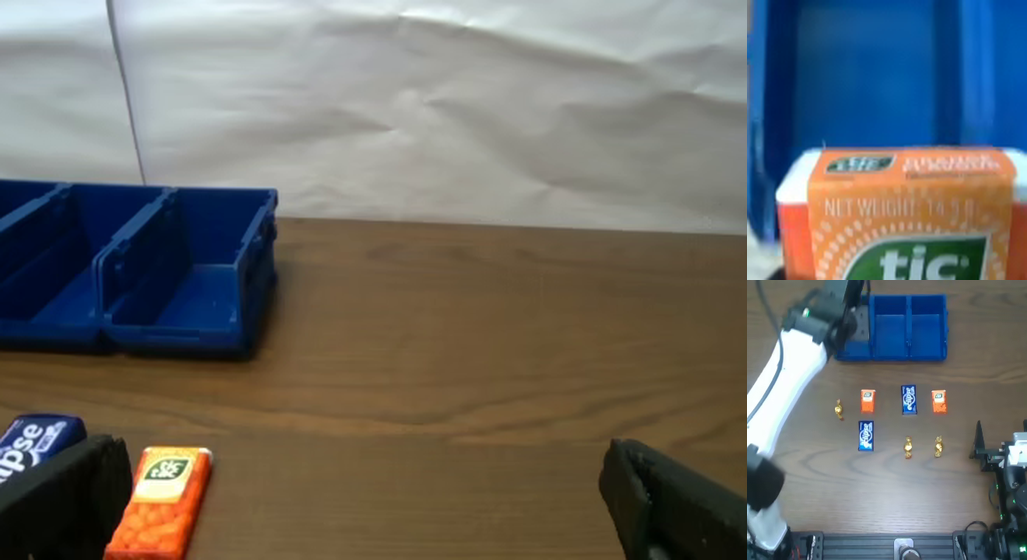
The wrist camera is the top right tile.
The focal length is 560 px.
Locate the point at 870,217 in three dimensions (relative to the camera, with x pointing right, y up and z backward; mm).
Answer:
(-2, -10, -72)

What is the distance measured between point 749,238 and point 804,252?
9.61 inches

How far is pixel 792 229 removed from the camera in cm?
7.4

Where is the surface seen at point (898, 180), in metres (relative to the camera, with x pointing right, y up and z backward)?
(0.001, -0.005, -0.072)

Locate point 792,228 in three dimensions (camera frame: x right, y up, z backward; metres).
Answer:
(-0.012, -0.011, -0.074)

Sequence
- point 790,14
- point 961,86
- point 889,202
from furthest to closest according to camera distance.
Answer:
point 790,14 > point 961,86 > point 889,202

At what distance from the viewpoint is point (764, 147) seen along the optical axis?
237 millimetres

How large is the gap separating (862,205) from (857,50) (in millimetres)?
256

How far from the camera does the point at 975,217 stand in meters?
0.07

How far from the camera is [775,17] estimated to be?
255 mm

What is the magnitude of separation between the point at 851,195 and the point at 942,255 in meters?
0.01

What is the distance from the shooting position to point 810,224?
7.3 cm

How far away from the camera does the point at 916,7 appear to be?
12.75 inches

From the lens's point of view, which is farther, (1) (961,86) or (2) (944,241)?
(1) (961,86)

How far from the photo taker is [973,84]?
234mm

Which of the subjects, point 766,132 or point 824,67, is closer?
point 766,132

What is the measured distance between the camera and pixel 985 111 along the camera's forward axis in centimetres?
23.3

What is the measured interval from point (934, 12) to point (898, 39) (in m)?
0.03

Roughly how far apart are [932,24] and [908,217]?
0.26 m

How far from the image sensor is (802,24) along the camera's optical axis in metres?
0.32

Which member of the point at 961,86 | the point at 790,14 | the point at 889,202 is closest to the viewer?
the point at 889,202

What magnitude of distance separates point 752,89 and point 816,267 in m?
0.17

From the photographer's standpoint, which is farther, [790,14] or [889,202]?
[790,14]
